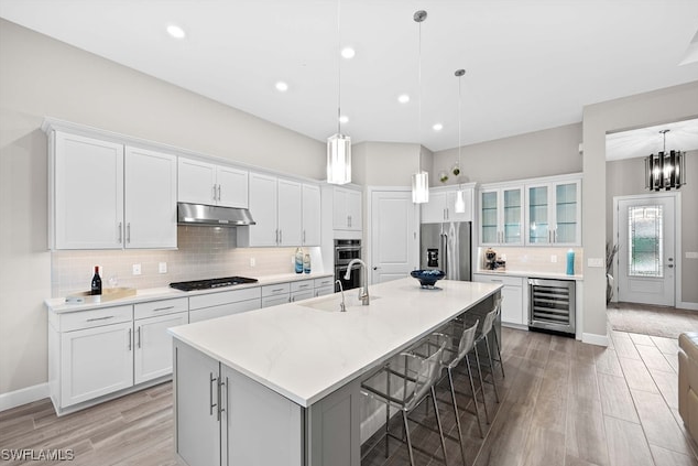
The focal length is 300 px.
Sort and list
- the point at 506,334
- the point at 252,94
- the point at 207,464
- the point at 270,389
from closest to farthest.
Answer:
1. the point at 270,389
2. the point at 207,464
3. the point at 252,94
4. the point at 506,334

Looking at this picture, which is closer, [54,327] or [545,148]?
[54,327]

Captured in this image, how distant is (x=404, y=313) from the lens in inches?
85.9

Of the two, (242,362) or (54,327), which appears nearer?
(242,362)

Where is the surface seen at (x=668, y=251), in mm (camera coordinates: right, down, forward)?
(6337, 370, 5981)

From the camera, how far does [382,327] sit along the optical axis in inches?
72.4

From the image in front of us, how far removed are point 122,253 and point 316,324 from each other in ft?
7.97

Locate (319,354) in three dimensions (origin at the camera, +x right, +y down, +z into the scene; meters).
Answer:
(-0.14, 0.57, 1.42)

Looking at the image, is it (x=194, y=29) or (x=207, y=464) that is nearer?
(x=207, y=464)

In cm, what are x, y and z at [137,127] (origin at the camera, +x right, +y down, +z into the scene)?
(-226, -113, 324)

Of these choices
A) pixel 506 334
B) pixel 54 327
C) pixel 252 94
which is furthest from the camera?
pixel 506 334

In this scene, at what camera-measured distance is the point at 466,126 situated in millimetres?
4888

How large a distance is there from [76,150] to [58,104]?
0.61 m

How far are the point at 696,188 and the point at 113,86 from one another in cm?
933

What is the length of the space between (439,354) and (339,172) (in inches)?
51.0

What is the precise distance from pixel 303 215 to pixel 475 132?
10.7 feet

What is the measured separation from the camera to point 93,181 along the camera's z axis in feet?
8.72

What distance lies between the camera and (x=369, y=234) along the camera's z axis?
5346 millimetres

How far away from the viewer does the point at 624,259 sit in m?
6.46

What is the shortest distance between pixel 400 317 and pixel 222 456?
4.06ft

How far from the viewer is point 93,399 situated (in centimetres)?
254

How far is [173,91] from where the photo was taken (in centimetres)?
353

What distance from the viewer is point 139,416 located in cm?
242
